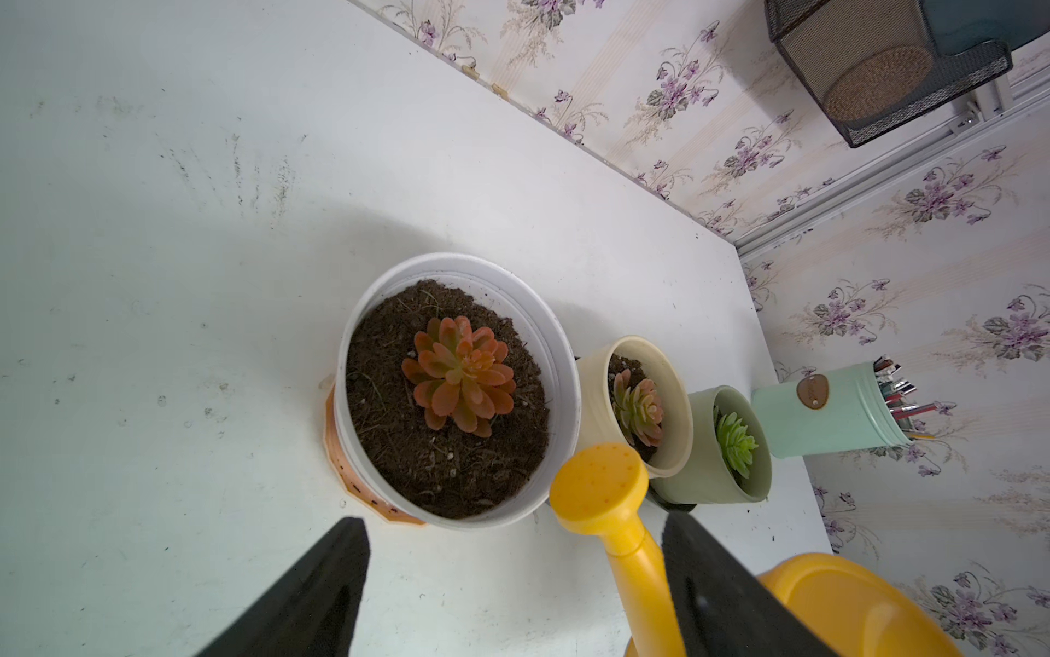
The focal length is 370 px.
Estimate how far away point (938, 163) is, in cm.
63.9
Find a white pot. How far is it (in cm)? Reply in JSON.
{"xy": [483, 279], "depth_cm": 22.5}
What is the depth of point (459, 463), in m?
0.188
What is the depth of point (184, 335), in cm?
21.9
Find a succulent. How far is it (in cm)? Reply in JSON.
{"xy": [461, 377], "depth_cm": 18.6}
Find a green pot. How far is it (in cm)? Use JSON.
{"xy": [705, 482], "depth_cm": 33.5}
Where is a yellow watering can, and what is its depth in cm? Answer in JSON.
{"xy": [851, 617], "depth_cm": 13.8}
